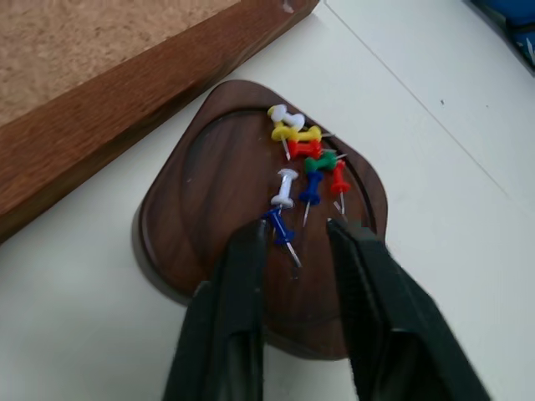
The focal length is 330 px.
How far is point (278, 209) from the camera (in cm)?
12.4
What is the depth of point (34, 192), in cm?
8.0
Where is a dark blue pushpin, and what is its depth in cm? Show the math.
Location: (309, 196)
Edge pixels: (307, 218), (312, 171)
Size in the image = √((312 − 307)² + (218 − 171)²) = 47 px
Real size ≈ 2.0 cm
Distance = focal length × real size / size in the image = 330 × 2.0 / 47 = 14.0 cm
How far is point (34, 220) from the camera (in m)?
0.087
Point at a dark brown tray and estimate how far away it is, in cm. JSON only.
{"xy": [216, 184], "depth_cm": 11.5}
